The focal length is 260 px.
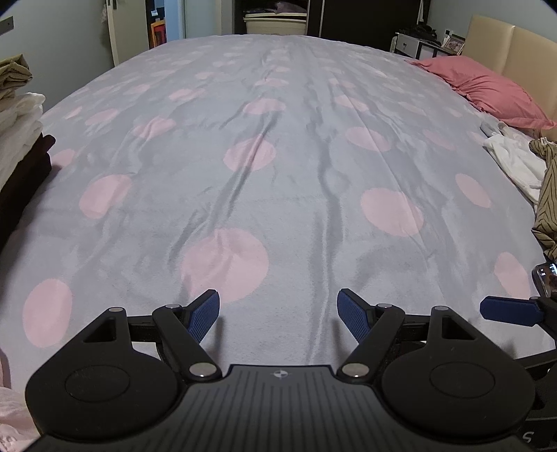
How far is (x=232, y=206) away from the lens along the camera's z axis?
247 mm

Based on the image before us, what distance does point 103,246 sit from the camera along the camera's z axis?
0.20m

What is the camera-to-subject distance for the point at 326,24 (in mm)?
1753

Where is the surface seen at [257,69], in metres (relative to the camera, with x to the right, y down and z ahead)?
(-0.065, -0.428, 0.589)

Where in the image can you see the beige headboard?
(515, 48)

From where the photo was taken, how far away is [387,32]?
1.69m

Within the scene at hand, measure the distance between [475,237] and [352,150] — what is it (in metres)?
0.20

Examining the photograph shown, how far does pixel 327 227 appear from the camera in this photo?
238mm

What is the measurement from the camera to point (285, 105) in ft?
1.37

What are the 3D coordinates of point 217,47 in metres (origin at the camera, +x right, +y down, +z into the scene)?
(-0.266, -0.755, 0.845)

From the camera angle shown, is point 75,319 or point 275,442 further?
point 75,319

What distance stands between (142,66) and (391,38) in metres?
2.16

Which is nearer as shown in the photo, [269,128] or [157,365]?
[157,365]

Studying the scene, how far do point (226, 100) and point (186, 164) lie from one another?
20.9 centimetres

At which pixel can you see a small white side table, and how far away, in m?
[417, 45], 1.277 m

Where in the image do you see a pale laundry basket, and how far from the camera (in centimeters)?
[274,23], 184.4 centimeters

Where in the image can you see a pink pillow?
(487, 88)

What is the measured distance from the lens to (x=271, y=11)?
5.806ft

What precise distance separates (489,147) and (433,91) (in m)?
0.39

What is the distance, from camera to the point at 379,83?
61.3 cm

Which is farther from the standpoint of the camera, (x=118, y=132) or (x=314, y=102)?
(x=314, y=102)
